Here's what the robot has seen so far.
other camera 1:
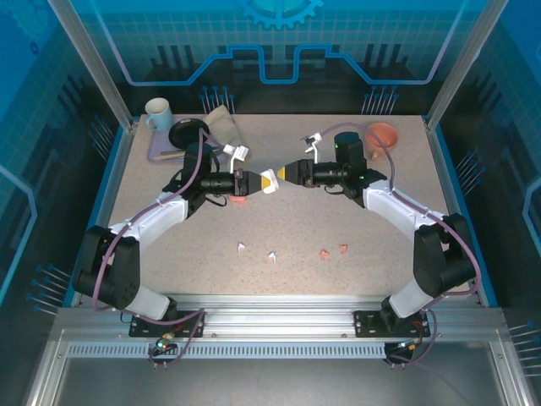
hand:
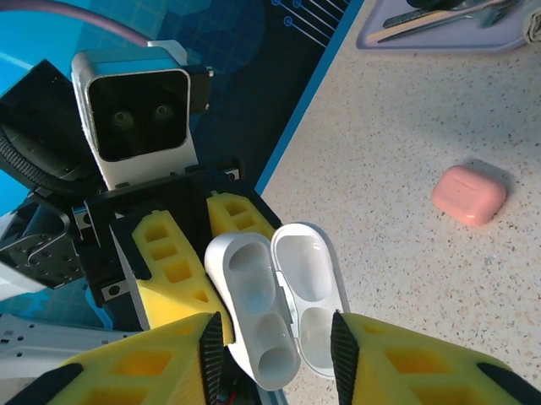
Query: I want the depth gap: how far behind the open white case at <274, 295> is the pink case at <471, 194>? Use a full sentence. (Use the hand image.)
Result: Behind the open white case at <274, 295>, at a greater camera distance, sits the pink case at <471, 194>, by 16.1 cm.
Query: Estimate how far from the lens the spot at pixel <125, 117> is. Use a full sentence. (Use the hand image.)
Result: Along the camera's viewing axis, the spot at pixel <125, 117> is 14.5 cm out.
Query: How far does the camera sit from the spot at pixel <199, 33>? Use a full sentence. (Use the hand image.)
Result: The image puts the spot at pixel <199, 33> at a depth of 61.1 cm.
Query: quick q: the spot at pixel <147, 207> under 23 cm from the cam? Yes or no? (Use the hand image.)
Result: yes
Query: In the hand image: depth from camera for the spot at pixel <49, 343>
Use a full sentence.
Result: The estimated depth of the spot at pixel <49, 343> from the camera is 40.9 cm.
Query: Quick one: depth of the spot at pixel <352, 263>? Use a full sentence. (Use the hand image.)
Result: The spot at pixel <352, 263> is at a depth of 40.1 cm.
